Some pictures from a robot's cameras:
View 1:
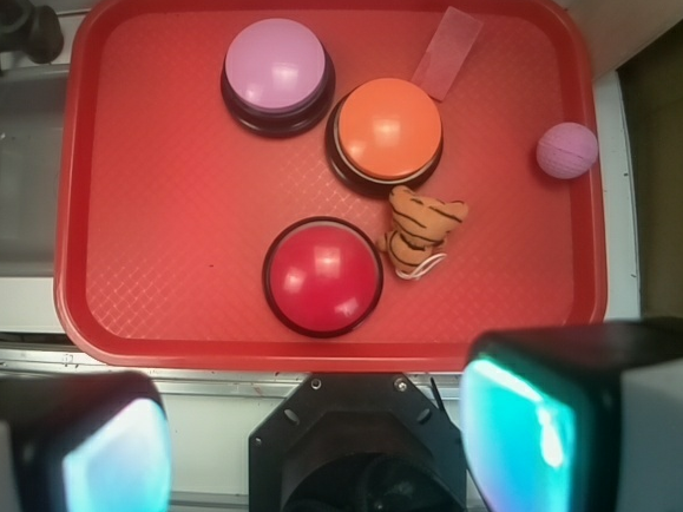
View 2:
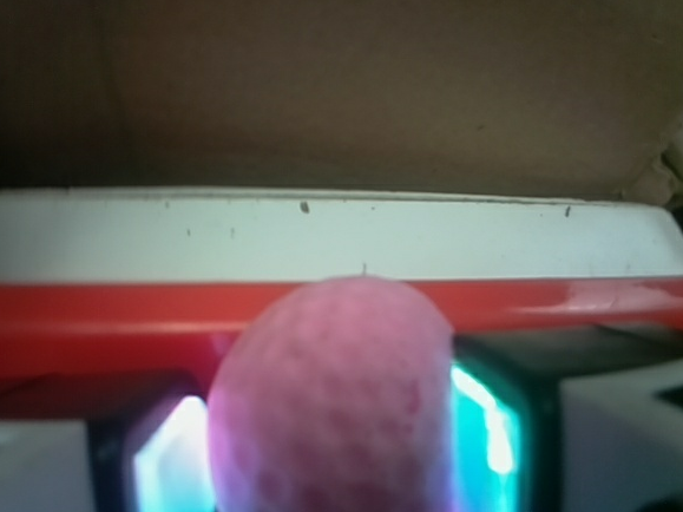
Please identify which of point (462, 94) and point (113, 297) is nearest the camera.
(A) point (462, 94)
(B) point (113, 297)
(B) point (113, 297)
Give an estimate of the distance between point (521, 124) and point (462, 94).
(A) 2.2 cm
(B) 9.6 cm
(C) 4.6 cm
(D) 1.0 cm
(A) 2.2 cm
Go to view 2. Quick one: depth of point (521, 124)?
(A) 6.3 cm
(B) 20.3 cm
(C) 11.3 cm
(C) 11.3 cm
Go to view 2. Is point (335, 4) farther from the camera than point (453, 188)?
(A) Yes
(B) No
(B) No
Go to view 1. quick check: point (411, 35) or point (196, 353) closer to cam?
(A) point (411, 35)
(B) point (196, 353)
(B) point (196, 353)
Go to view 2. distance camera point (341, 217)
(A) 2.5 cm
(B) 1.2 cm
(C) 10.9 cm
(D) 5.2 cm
(C) 10.9 cm
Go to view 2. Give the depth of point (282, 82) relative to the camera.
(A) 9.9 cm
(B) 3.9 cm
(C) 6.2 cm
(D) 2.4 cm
(A) 9.9 cm
